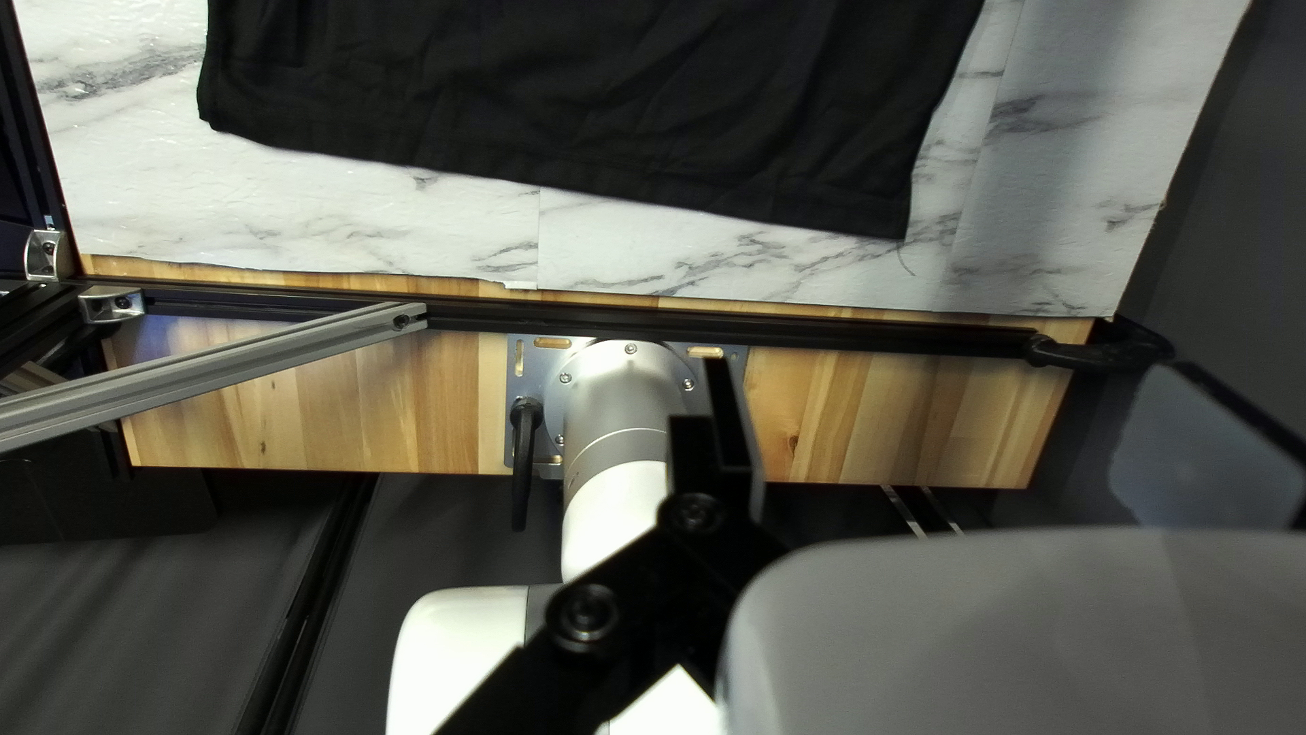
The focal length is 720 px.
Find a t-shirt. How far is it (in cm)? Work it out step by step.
Location: (737, 108)
Edge pixels: (203, 119), (929, 119)
Size in the image = 929 − 203 = 726 px
Physical size ≈ 47.1 cm
Depth = focal length × physical size / size in the image = 720 × 47.1 / 726 = 46.7 cm
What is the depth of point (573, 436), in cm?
49.9
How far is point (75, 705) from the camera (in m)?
0.47
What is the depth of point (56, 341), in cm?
44.7
